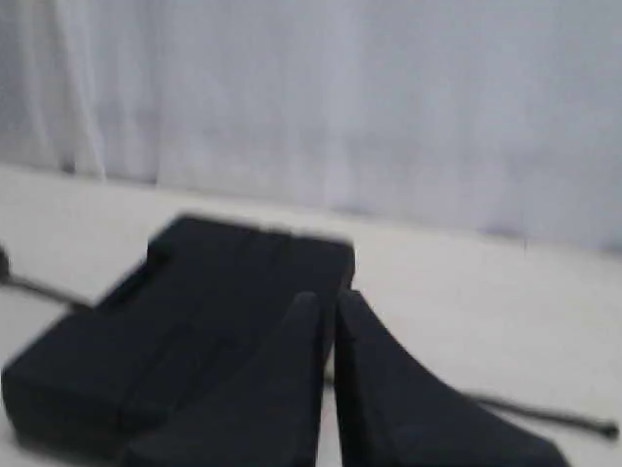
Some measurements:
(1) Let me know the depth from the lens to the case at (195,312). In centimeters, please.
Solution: approx. 39.7 centimeters
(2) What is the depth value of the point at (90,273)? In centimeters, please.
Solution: approx. 53.6 centimeters
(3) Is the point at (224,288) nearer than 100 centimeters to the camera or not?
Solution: yes
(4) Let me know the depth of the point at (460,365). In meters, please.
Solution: approx. 0.442 meters
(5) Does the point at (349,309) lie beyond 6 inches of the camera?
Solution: no
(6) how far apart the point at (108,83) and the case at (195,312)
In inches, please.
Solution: approx. 19.4 inches
